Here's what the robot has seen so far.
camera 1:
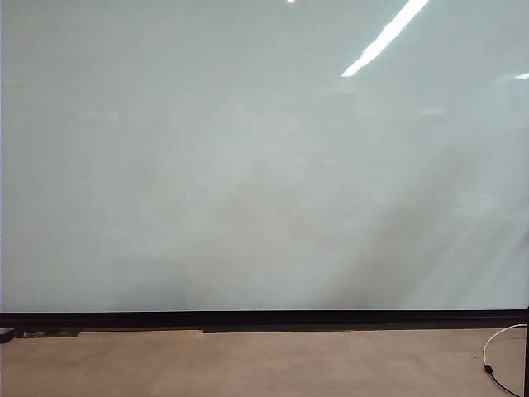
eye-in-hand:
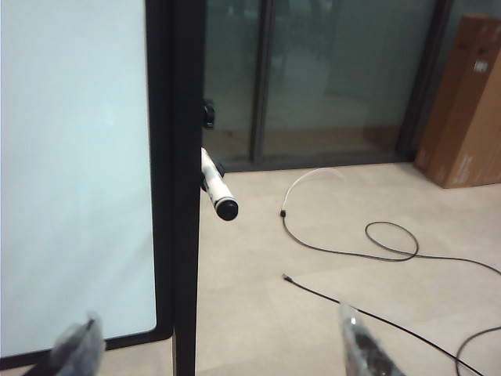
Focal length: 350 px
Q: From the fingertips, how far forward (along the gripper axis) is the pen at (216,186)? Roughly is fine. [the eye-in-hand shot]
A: 151mm
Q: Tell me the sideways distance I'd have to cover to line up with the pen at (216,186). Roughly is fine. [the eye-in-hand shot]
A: Left: 22mm
